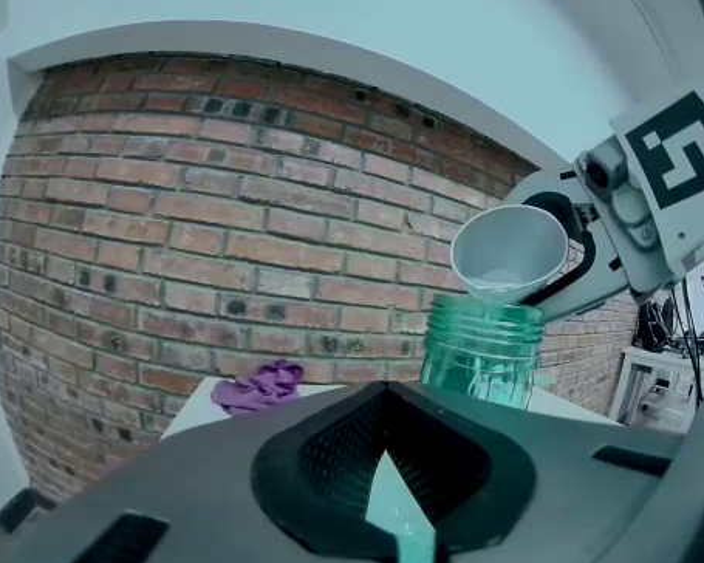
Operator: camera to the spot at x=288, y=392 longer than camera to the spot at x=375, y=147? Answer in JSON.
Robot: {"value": false}
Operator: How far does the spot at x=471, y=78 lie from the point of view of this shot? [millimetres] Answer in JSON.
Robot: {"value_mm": 383}
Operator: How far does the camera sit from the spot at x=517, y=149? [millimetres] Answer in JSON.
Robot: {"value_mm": 515}
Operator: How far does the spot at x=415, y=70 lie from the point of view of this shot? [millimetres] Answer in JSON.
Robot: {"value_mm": 360}
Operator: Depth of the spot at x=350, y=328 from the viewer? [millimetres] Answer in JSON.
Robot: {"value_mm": 494}
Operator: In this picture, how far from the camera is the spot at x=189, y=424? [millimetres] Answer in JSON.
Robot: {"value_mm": 280}
